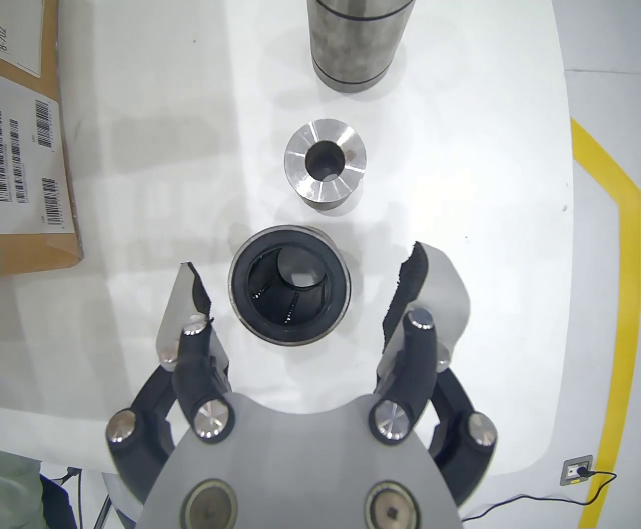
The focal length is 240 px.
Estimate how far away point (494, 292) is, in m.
0.155
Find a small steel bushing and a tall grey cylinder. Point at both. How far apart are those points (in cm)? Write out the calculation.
Small steel bushing: pixel (324, 170), depth ~ 11.3 cm
Tall grey cylinder: pixel (358, 46), depth ~ 10.8 cm
Difference in the image plane ~ 6.2 cm
Depth difference = 11.3 - 10.8 = 0.5 cm
Distance = sqrt(difference in the image plane**2 + depth difference**2) = sqrt(6.2**2 + 0.5**2) = 6.2 cm
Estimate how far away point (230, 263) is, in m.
0.170
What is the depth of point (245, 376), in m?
0.178
